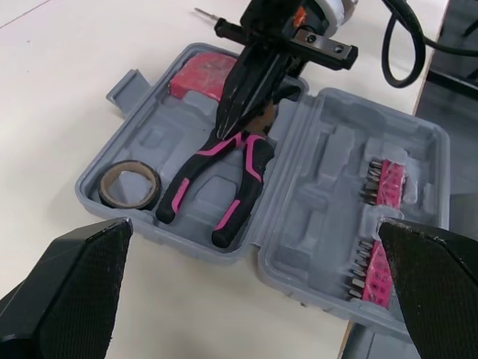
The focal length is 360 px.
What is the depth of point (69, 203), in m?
0.247
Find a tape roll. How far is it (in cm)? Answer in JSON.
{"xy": [136, 166], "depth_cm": 26.1}
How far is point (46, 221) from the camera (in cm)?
23.7
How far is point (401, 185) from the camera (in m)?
0.274
